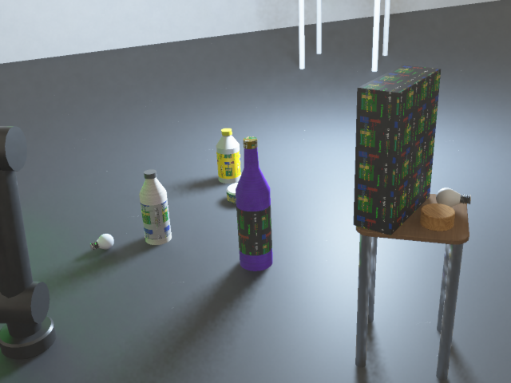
Measured from the camera, the bottle located at (253, 212) is 4.1 feet away.
Measured from the camera, the box located at (394, 146) is 2.7 feet away.
Measured from the camera, the bulb located at (103, 242) is 4.7 feet away.
Measured from the camera, the spot at (481, 131) is 6.9 feet away.
Measured from the camera, the cylinder located at (437, 217) is 2.9 feet away.
